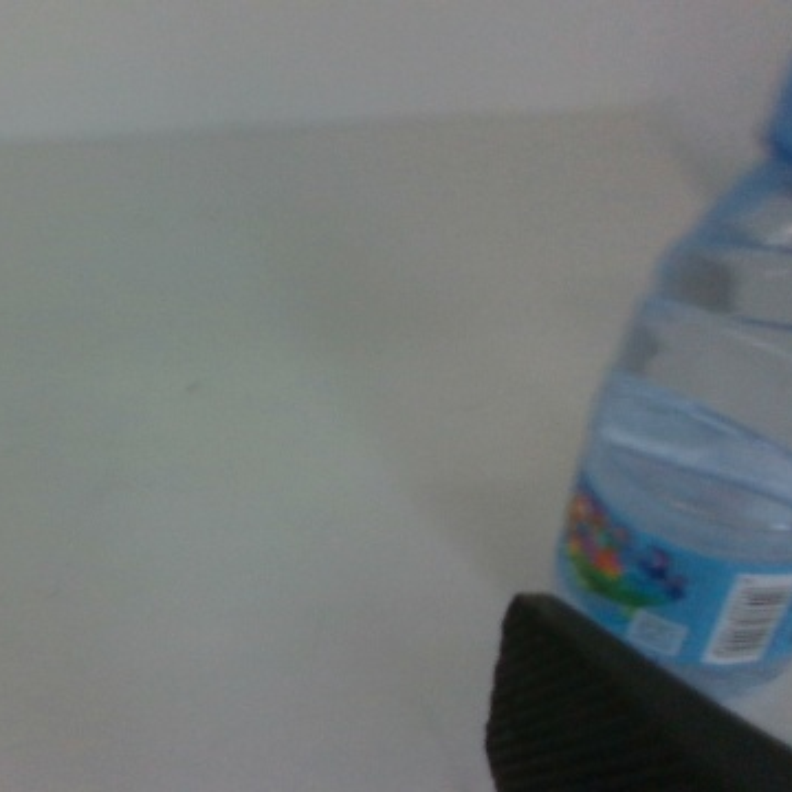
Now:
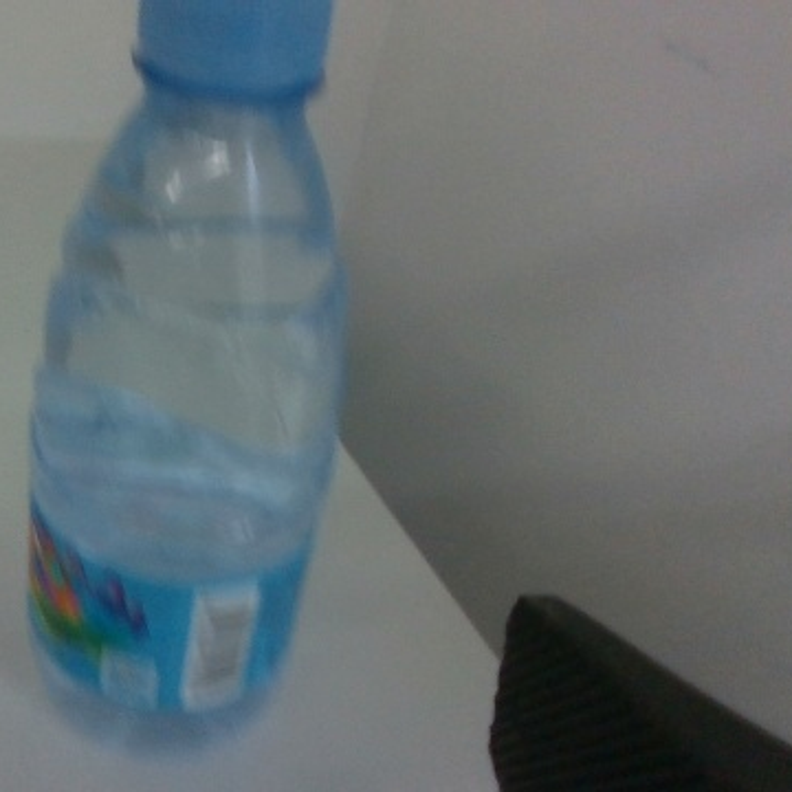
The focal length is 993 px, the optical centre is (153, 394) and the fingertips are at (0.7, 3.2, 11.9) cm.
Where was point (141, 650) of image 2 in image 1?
[675, 607]
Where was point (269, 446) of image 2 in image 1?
out of view
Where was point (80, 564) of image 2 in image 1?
[627, 532]
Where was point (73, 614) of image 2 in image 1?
[611, 572]
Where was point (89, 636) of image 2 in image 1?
[623, 591]
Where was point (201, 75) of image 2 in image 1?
out of view
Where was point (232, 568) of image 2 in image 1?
[775, 557]
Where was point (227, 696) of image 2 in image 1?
[748, 658]
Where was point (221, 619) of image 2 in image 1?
[757, 596]
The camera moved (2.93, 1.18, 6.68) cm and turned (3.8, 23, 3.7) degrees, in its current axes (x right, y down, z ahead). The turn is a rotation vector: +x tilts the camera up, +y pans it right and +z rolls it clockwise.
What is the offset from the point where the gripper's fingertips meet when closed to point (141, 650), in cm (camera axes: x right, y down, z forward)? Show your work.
Same point in image 1: (675, 607)
Lens distortion: small
Corrected for the turn = (675, 607) rotated by (-3.8, -23, -3.7) degrees = (252, 630)
Shift in x = 252 - 141 = 111 px
Pixels from centre = 252 - 153 = 99 px
Depth = (focal length · move right - pixels from centre · move ahead) / shift = (993 · 2.93 - 99 · 6.68) / 111 = (2909.49 - 661.32) / 111 = 2248.17 / 111 = 20.3 cm
Right of the camera = (x - centre x) · depth / focal length = (141 - 153) · 20.3 / 993 = -0.2 cm
Down from the camera = (y - centre y) · depth / focal length = (650 - 394) · 20.3 / 993 = 5.2 cm
Offset = (right, down, depth) - fingertips = (-0.2, 5.2, 20.3) - (0.7, 3.2, 11.9) = (-0.9, 2.0, 8.4) cm
Would closing now pinch that exact spot? no
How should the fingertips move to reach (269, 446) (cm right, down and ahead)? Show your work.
Same point in image 1: out of view, so can't triangulate
Estimated depth ≈ 18.2 cm
Right of the camera = (x - centre x) · depth / focal length = (269 - 153) · 18.2 / 993 = 2.1 cm
Down from the camera = (y - centre y) · depth / focal length = (446 - 394) · 18.2 / 993 = 1.0 cm
Offset = (right, down, depth) - fingertips = (2.1, 1.0, 18.2) - (0.7, 3.2, 11.9) = (1.4, -2.2, 6.3) cm
Would closing now pinch that exact spot? no
